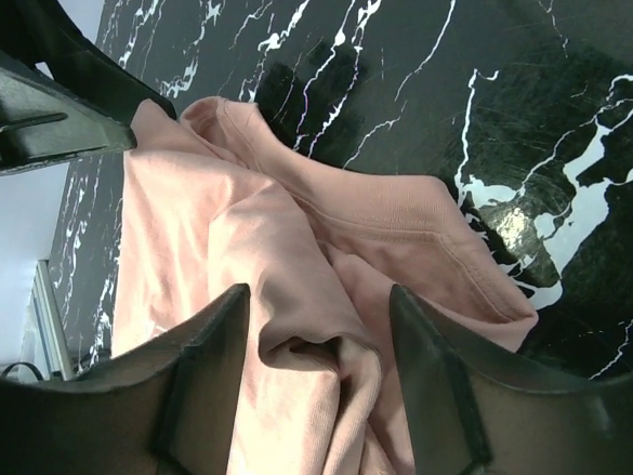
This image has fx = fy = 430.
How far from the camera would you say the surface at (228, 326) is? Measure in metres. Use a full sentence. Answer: Along the camera's viewing axis, the surface at (228, 326) is 0.114 m out.
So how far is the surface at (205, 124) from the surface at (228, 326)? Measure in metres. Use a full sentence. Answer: The vector from the surface at (205, 124) to the surface at (228, 326) has a length of 0.195 m.
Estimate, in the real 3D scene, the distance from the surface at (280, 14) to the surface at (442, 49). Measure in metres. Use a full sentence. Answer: Going straight from the surface at (280, 14) to the surface at (442, 49) covers 0.118 m.
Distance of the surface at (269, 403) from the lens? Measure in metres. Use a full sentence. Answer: The range from the camera to the surface at (269, 403) is 0.184 m.
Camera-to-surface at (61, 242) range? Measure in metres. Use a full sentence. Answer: The camera is separated from the surface at (61, 242) by 0.614 m.
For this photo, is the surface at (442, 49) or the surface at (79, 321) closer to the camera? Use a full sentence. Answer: Of the surface at (442, 49) and the surface at (79, 321), the one in front from the camera's view is the surface at (442, 49).
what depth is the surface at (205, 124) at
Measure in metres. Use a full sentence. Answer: Measured from the camera, the surface at (205, 124) is 0.276 m away.
